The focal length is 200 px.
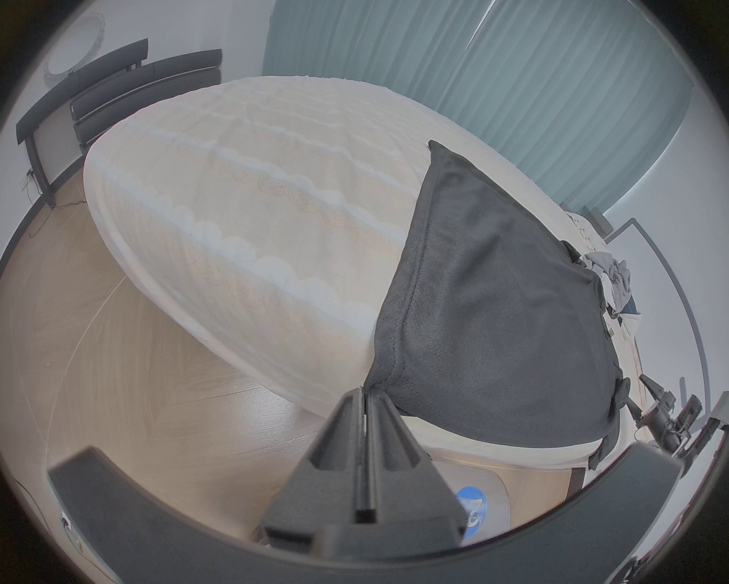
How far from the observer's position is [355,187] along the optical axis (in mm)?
164

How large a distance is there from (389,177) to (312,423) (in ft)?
1.75

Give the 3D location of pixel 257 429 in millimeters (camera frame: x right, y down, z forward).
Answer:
(-249, 324, 375)

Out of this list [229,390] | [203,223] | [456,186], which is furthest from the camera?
[229,390]

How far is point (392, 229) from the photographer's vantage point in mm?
153

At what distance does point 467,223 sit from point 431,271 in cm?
8.7

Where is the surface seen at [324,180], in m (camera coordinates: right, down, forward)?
(-0.033, -0.096, 0.154)

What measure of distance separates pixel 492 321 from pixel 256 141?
0.28 meters

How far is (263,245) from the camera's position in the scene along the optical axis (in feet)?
0.37

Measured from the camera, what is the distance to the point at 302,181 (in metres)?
0.14

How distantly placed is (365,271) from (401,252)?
35 mm

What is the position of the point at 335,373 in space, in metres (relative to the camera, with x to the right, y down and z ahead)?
(-0.018, 0.051, 0.119)

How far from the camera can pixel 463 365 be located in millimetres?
116

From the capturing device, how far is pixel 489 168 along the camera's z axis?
0.43m

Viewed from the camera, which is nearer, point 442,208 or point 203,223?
point 203,223

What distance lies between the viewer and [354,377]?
0.387ft

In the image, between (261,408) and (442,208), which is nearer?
(442,208)

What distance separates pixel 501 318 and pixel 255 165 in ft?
0.80

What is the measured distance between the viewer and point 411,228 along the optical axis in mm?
158

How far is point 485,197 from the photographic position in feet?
0.75

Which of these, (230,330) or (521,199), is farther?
(521,199)

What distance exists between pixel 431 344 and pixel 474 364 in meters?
0.04

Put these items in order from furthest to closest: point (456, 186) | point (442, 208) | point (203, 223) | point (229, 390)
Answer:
point (229, 390)
point (456, 186)
point (442, 208)
point (203, 223)
